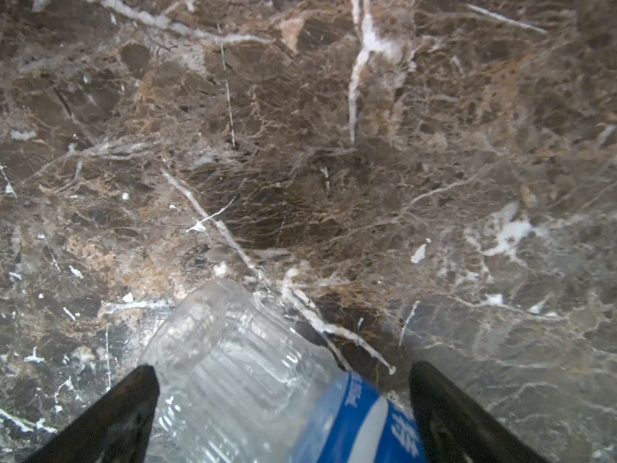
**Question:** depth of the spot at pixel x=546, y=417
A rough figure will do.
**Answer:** Close to 17 centimetres.

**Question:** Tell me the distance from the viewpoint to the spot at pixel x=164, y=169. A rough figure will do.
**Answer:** 14 centimetres or so.

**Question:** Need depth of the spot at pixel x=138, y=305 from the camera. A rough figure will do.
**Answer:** About 15 centimetres from the camera.

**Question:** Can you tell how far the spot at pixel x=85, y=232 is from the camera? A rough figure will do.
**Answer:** That's 14 centimetres.

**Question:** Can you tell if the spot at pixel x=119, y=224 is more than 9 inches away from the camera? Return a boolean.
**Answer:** false

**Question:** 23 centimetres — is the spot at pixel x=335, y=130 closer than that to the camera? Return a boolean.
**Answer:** true

